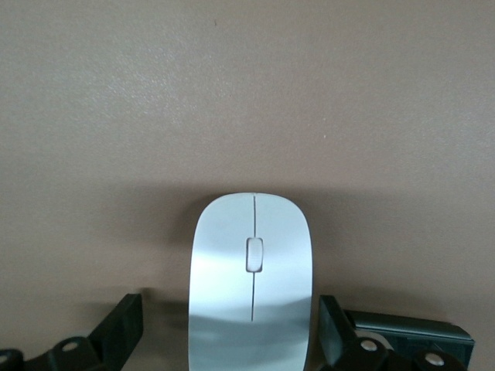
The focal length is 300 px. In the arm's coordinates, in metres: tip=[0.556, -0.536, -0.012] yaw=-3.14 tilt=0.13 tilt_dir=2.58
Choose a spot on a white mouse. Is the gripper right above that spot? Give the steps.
White mouse: pixel (252, 277)
Going straight down, the gripper lands at: (231, 302)
Error right in the image ≈ 0.010 m
Error up in the image ≈ 0.026 m
Image right, in the arm's axes = (cos(yaw), sin(yaw)) = (cos(-3.14), sin(-3.14)) = (-1.000, -0.002)
Image up, in the arm's axes = (-sin(yaw), cos(yaw)) = (0.002, -1.000)
Move = error right × image right + error up × image up = 0.010 × (-1.000, -0.002) + 0.026 × (0.002, -1.000) = (-0.010, -0.026) m
New position = tip + move = (0.556, -0.536) + (-0.010, -0.026) = (0.546, -0.562) m
Length of the move = √((-0.010)² + (-0.026)²) = 0.028 m
Lined up (within 0.02 m)? 0.028 ≥ 0.02, so no
